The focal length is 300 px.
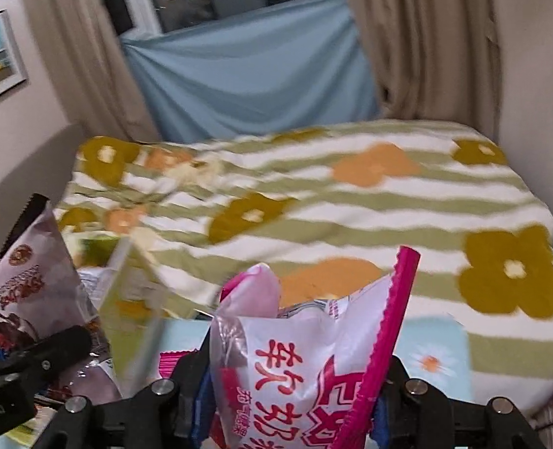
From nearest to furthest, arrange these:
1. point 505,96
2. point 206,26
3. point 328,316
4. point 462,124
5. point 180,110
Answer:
point 328,316 → point 505,96 → point 462,124 → point 206,26 → point 180,110

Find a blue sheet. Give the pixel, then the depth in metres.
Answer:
(256,74), 1.388 metres

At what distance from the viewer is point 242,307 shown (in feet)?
0.328

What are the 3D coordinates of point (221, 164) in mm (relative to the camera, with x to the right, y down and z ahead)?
(-209, -230, 1124)

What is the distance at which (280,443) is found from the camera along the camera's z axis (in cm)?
8.2

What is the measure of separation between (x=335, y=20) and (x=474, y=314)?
130.1 cm

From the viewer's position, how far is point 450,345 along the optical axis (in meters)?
0.284

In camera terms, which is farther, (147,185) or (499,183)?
(147,185)

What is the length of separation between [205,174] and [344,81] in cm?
81.6

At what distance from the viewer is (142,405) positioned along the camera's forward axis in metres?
0.065

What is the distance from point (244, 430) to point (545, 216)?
2.680 ft

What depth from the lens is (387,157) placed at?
0.912 m

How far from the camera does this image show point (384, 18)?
0.880 meters

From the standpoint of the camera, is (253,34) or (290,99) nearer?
(253,34)

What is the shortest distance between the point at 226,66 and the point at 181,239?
3.247 feet

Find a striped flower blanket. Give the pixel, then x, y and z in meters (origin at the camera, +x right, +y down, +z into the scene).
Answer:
(335, 212), at (0.154, -0.033, 0.782)

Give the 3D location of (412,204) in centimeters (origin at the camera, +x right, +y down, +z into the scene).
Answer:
(36.0, -5.9, 75.0)

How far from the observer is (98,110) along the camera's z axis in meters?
1.386

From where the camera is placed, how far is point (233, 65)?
1365 mm
